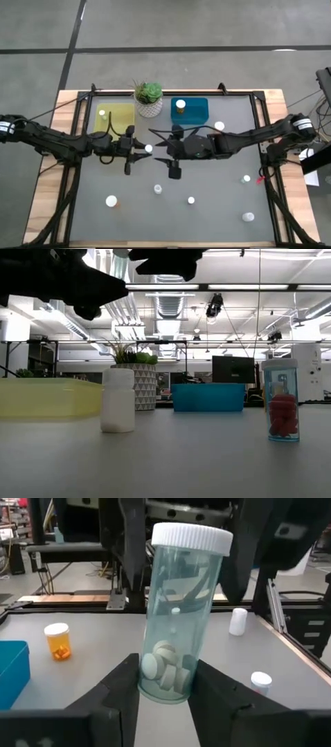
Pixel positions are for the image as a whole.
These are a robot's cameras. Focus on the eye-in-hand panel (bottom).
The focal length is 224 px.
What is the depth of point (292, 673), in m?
0.414
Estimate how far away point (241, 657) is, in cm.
45.8
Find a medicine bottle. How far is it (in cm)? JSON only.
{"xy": [178, 616], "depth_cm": 8.0}
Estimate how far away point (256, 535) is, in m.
0.121
